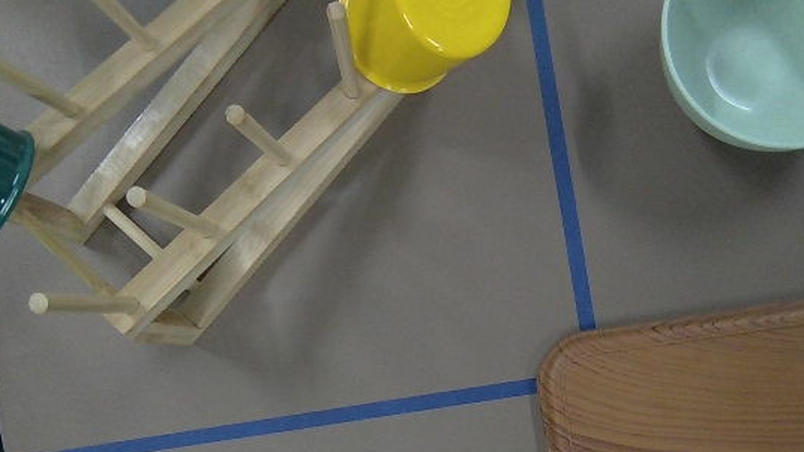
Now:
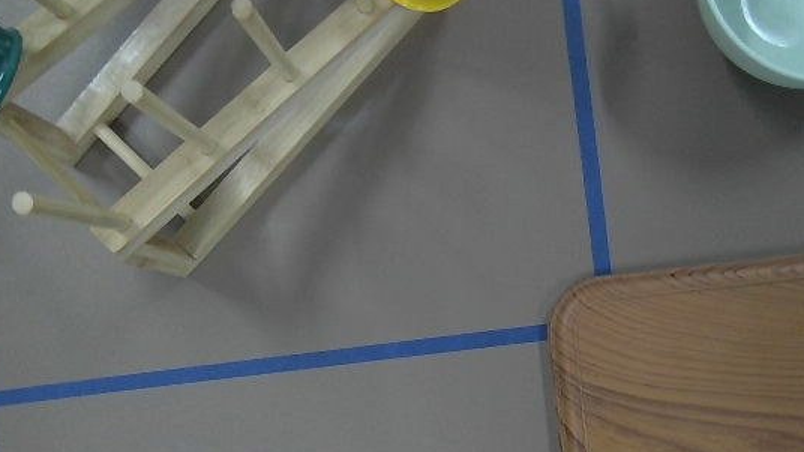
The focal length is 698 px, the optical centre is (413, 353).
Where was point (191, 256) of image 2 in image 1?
[196, 325]
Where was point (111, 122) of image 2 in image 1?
[119, 202]
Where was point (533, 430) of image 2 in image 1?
out of view
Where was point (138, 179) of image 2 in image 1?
[145, 258]
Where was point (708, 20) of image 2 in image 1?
[674, 91]
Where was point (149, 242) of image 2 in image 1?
[156, 320]
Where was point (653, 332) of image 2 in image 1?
[637, 384]
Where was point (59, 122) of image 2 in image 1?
[69, 204]
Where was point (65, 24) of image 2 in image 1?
[73, 122]
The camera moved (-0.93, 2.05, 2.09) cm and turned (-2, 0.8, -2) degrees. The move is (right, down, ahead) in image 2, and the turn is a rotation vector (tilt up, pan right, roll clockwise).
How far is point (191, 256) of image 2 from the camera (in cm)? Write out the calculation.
Match in image 1: (196, 325)
Lens distortion: small
With the camera's turn undone = (196, 325) rotated by (2, -0.8, 2) degrees = (186, 293)
Parallax in y = 293 − 256 = 37 px
Pixels from centre = 293 − 353 = -60 px
Depth = (focal length × move down − pixels from centre × move ahead) ÷ parallax = (698 × 2.05 − (-60) × 2.09) ÷ 37 = (1430.9 − (-125.4)) ÷ 37 = 1556.3 ÷ 37 = 42.1 cm
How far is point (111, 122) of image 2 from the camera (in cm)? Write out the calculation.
Match in image 1: (119, 202)
Lens distortion: small
With the camera's turn undone = (119, 202) rotated by (2, -0.8, 2) degrees = (111, 165)
Parallax in y = 165 − 122 = 43 px
Pixels from centre = 165 − 353 = -188 px
Depth = (focal length × move down − pixels from centre × move ahead) ÷ parallax = (698 × 2.05 − (-188) × 2.09) ÷ 43 = (1430.9 − (-392.92)) ÷ 43 = 1823.82 ÷ 43 = 42.4 cm
